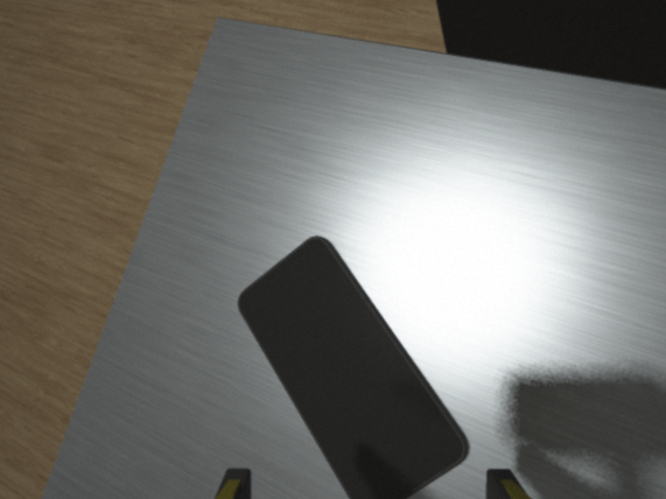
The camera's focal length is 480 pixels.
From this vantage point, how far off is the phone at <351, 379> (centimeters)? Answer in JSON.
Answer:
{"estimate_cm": 25.3}
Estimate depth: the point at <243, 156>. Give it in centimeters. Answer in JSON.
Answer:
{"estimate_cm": 30.5}
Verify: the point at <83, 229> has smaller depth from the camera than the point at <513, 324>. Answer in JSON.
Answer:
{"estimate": false}
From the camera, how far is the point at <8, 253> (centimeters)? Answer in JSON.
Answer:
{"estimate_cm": 149.1}
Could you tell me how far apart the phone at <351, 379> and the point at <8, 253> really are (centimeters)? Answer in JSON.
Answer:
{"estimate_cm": 160.2}
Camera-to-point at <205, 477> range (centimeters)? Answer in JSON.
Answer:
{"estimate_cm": 28.2}
